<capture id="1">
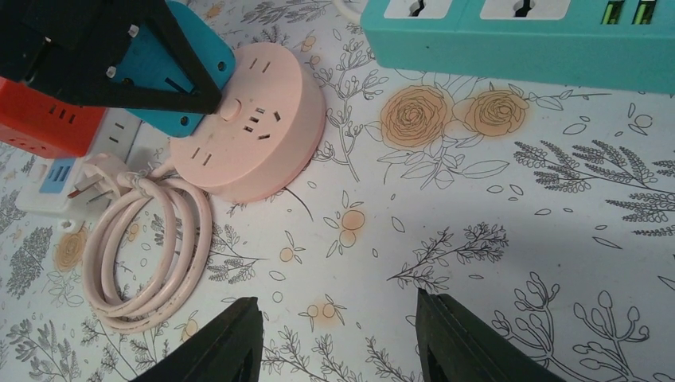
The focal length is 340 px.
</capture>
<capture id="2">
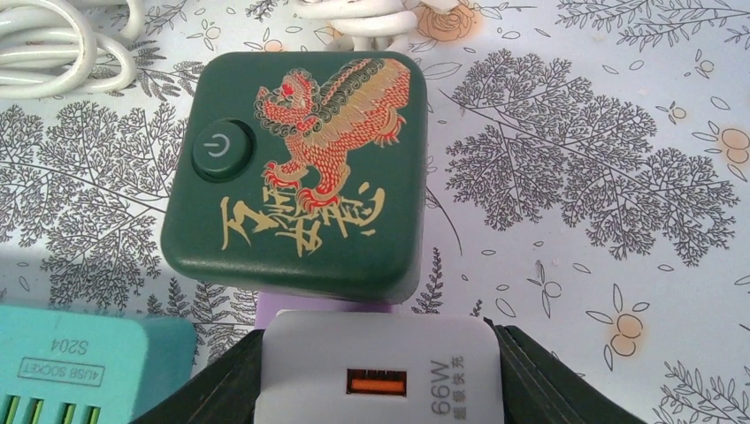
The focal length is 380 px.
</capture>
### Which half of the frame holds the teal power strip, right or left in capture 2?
left

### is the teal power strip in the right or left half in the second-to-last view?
right

